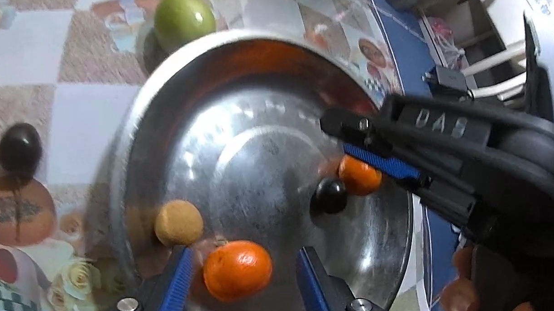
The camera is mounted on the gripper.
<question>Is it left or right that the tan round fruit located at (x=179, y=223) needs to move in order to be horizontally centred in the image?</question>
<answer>right</answer>
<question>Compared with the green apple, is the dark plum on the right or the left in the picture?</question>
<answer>right</answer>
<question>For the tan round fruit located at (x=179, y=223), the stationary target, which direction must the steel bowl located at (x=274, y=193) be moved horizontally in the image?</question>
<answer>left</answer>
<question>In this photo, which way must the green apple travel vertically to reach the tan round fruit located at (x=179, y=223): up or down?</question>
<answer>down</answer>
